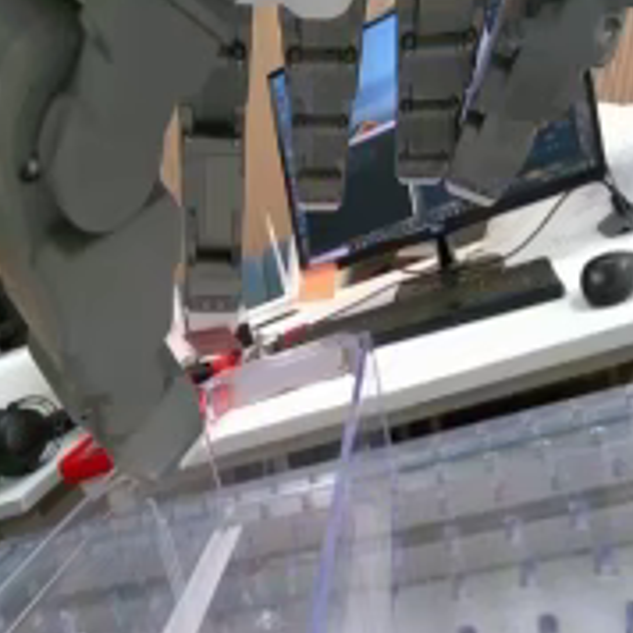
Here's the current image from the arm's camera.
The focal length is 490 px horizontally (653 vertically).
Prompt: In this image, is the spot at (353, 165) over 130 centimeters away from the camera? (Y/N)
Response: N.

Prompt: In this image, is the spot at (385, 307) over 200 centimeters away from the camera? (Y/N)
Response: N.

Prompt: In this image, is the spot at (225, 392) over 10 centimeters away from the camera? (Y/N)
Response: Y.

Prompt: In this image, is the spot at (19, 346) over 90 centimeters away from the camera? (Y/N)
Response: Y.

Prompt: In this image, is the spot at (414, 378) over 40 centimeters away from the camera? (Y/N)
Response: Y.

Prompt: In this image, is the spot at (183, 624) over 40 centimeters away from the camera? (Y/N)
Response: N.

